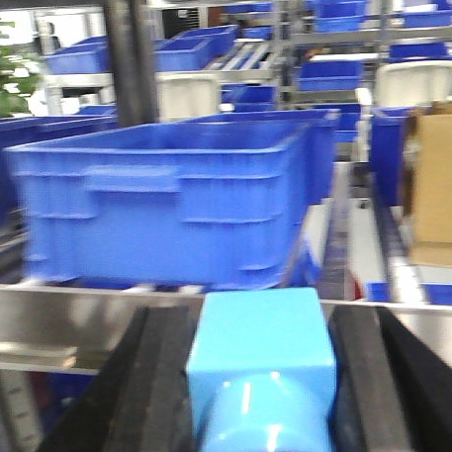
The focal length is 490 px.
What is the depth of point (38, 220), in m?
0.583
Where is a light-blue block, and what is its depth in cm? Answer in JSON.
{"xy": [262, 363], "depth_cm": 9.2}
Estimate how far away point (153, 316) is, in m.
0.105
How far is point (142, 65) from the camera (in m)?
1.214
